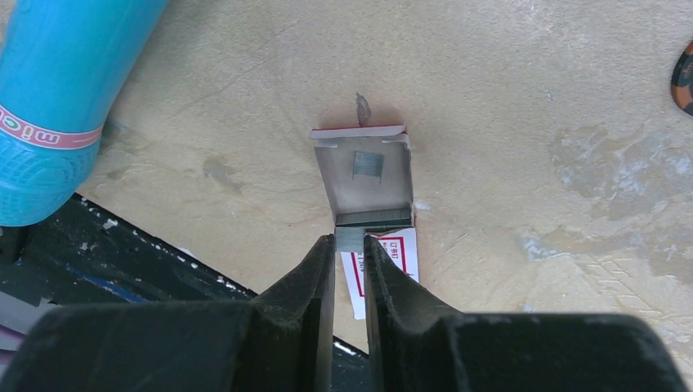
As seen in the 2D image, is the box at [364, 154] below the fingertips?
No.
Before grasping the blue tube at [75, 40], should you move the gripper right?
No.
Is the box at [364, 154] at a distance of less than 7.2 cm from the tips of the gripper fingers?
Yes.
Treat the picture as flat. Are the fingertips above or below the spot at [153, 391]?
Above.
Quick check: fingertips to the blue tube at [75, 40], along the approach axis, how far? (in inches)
1.1
